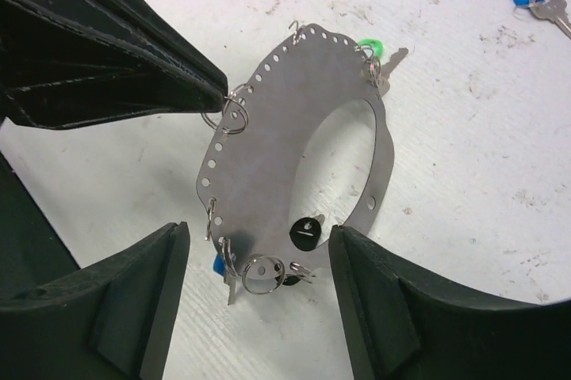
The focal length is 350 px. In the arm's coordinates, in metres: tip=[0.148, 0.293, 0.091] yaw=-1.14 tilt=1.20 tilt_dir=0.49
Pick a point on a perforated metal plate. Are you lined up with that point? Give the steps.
Perforated metal plate: at (308, 78)
Where the gripper would land if lowered straight down: (266, 242)
Offset right in the picture ~ 0.025 m
Offset up in the picture ~ 0.092 m
Picture right, in the arm's axes = (cos(yaw), sin(yaw)) = (cos(-1.14), sin(-1.14)) = (0.418, -0.909)
Picture up, in the arm's axes = (-sin(yaw), cos(yaw)) = (0.909, 0.418)
Move = offset right * picture right + offset up * picture up = 0.025 * (0.418, -0.909) + 0.092 * (0.909, 0.418) = (0.094, 0.016) m
Goal = tip + move = (0.148, 0.293) + (0.094, 0.016) = (0.242, 0.309) m
Distance to move = sqrt(0.094**2 + 0.016**2) = 0.095 m
Lined up (within 0.02 m)? 0.095 >= 0.02, so no
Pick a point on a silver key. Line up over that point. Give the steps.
Silver key: at (557, 17)
Where the gripper would land if lowered straight down: (266, 242)
Offset right in the picture ~ 0.213 m
Offset up in the picture ~ 0.174 m
Picture right, in the arm's axes = (cos(yaw), sin(yaw)) = (cos(-1.14), sin(-1.14)) = (0.418, -0.909)
Picture up, in the arm's axes = (-sin(yaw), cos(yaw)) = (0.909, 0.418)
Move = offset right * picture right + offset up * picture up = 0.213 * (0.418, -0.909) + 0.174 * (0.909, 0.418) = (0.247, -0.121) m
Goal = tip + move = (0.148, 0.293) + (0.247, -0.121) = (0.395, 0.172) m
Distance to move = sqrt(0.247**2 + (-0.121)**2) = 0.275 m
Lined up before the move (within 0.02 m)? 0.275 >= 0.02, so no
